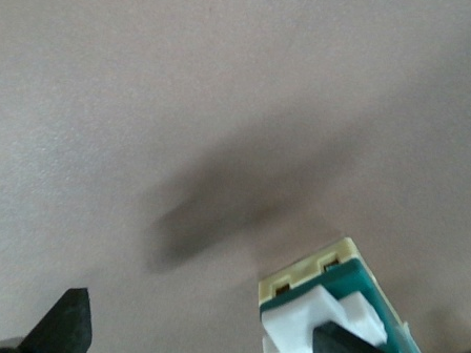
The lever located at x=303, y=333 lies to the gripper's right.
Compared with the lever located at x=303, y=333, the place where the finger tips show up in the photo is higher.
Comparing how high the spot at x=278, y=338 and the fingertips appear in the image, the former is lower.
